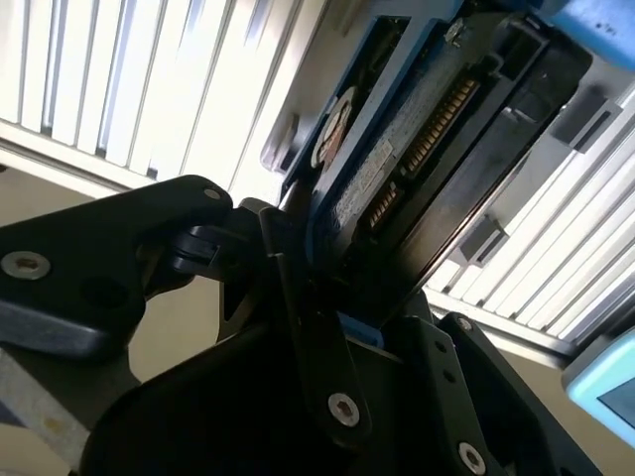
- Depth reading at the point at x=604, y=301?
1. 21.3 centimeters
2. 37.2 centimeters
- 2.
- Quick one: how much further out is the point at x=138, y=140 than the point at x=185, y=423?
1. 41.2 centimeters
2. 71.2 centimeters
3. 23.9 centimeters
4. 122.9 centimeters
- 3.
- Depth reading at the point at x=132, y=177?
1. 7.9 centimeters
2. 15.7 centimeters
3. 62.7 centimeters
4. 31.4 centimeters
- 4.
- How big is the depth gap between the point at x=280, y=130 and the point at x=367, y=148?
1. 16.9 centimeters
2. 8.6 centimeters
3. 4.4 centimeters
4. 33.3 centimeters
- 1.
